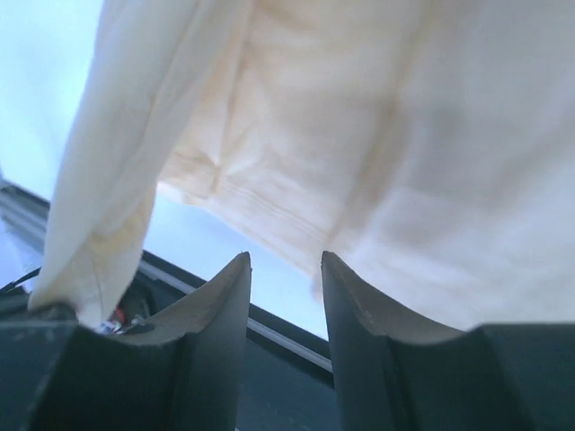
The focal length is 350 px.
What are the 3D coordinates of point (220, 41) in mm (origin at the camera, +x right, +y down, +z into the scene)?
(-35, -93, 181)

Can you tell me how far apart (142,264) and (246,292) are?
22.8 centimetres

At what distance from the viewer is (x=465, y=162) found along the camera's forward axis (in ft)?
0.454

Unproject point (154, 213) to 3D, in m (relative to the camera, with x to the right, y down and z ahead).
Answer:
(-0.110, -0.006, 0.287)

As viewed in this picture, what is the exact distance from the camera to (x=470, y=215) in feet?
0.473

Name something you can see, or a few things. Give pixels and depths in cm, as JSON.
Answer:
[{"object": "hem", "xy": [289, 233], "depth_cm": 20.7}]

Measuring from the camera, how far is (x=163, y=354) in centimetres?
6.0

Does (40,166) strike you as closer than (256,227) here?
No

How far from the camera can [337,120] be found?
16.4 cm

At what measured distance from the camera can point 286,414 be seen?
27.7 centimetres

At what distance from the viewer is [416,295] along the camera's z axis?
17.2cm

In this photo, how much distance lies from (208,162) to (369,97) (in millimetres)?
115

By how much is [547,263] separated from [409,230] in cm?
5.4

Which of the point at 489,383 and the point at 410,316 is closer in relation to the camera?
the point at 489,383

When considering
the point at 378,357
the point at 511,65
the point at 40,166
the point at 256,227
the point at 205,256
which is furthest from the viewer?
the point at 40,166

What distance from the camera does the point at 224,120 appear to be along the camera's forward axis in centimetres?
20.5

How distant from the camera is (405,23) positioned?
5.25 inches

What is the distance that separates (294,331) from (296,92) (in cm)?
15.4
